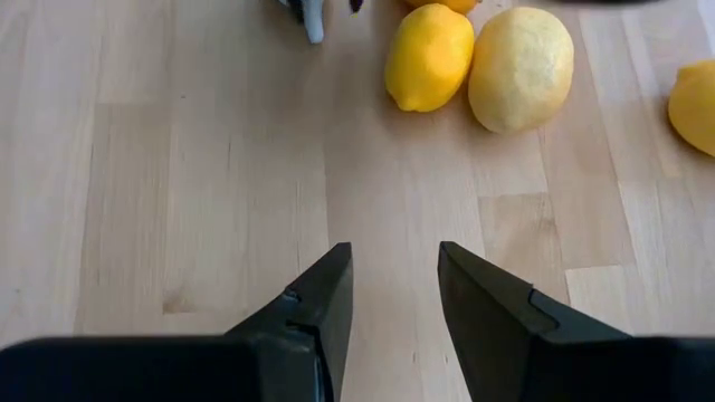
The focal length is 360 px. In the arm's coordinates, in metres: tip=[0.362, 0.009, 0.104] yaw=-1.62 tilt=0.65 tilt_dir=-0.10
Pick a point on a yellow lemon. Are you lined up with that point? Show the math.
Yellow lemon: pixel (690, 105)
Where the gripper would land, going straight down: (368, 283)
Error right in the picture ≈ 0.203 m
Error up in the picture ≈ 0.108 m
Picture right, in the arm's axes = (cos(yaw), sin(yaw)) = (cos(-1.62), sin(-1.62)) = (-0.049, -0.999)
Picture up, in the arm's axes = (-sin(yaw), cos(yaw)) = (0.999, -0.049)
Move = error right × picture right + error up × picture up = 0.203 × (-0.049, -0.999) + 0.108 × (0.999, -0.049) = (0.098, -0.208) m
Goal = tip + move = (0.362, 0.009) + (0.098, -0.208) = (0.460, -0.199) m
Length of the move = √(0.098² + (-0.208)²) = 0.230 m
Lined up (within 0.02 m)? 0.230 ≥ 0.02, so no
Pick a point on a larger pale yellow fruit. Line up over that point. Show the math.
Larger pale yellow fruit: pixel (522, 70)
Where the gripper would land, going straight down: (368, 283)
Error right in the picture ≈ 0.080 m
Error up in the picture ≈ 0.107 m
Picture right, in the arm's axes = (cos(yaw), sin(yaw)) = (cos(-1.62), sin(-1.62)) = (-0.049, -0.999)
Picture up, in the arm's axes = (-sin(yaw), cos(yaw)) = (0.999, -0.049)
Move = error right × picture right + error up × picture up = 0.080 × (-0.049, -0.999) + 0.107 × (0.999, -0.049) = (0.103, -0.085) m
Goal = tip + move = (0.362, 0.009) + (0.103, -0.085) = (0.465, -0.076) m
Length of the move = √(0.103² + (-0.085)²) = 0.134 m
Lined up already (within 0.02 m)? 0.134 ≥ 0.02, so no
